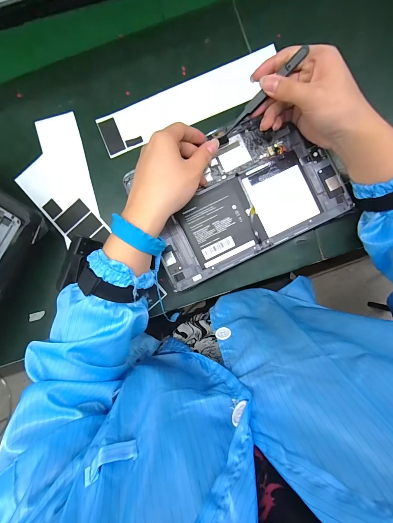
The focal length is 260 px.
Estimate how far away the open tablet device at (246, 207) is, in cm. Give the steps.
Edge pixels: (162, 264), (341, 178)
Real size parallel to the image plane ≈ 26.2 cm
Size in the image = √((341 − 162)² + (264 − 178)²) = 199 px
Depth = focal length × real size ÷ size in the image = 260 × 26.2 ÷ 199 = 34.2 cm
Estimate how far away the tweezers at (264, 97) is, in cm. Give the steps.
Edge pixels: (309, 47), (226, 135)
Real size parallel to the image plane ≈ 13.5 cm
Size in the image = √((309 − 226)² + (135 − 47)²) = 121 px
Depth = focal length × real size ÷ size in the image = 260 × 13.5 ÷ 121 = 29.0 cm
